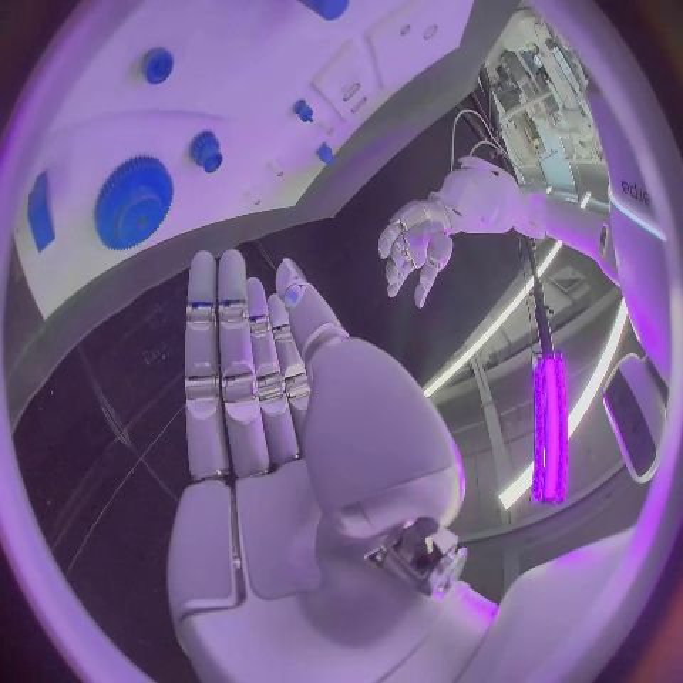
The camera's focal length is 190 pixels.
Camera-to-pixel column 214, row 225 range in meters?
0.167
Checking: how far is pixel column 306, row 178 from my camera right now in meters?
0.248
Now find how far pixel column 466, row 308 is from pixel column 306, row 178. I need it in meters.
1.271
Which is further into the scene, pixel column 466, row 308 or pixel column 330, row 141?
pixel column 466, row 308
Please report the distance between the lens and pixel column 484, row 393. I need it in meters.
2.143
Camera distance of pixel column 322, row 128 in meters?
0.163
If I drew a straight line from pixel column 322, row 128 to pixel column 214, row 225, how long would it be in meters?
0.146
